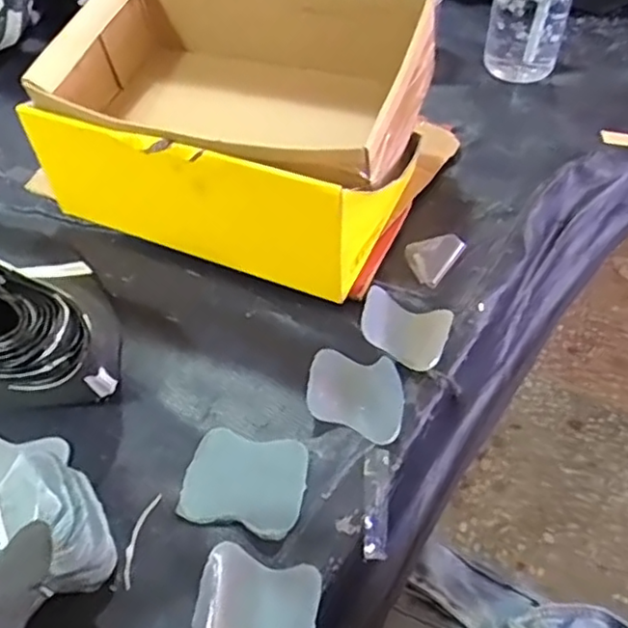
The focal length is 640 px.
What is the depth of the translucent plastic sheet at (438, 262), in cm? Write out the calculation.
Edge pixels: (455, 235), (418, 282)
Real size ≈ 5.0 cm
Apparent size = sqrt((455 - 418)^2 + (282 - 235)^2) = 60 px
Depth = focal length * real size / apparent size = 640 * 5.0 / 60 = 53.3 cm
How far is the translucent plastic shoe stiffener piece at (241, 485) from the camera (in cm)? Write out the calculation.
Edge pixels: (186, 469), (303, 497)
Real size ≈ 7.9 cm
Apparent size = sqrt((303 - 186)^2 + (497 - 469)^2) = 120 px
Depth = focal length * real size / apparent size = 640 * 7.9 / 120 = 42.1 cm
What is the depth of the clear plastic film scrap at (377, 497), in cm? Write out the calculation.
Edge pixels: (377, 447), (376, 561)
Real size ≈ 7.4 cm
Apparent size = sqrt((377 - 376)^2 + (561 - 447)^2) = 114 px
Depth = focal length * real size / apparent size = 640 * 7.4 / 114 = 41.5 cm
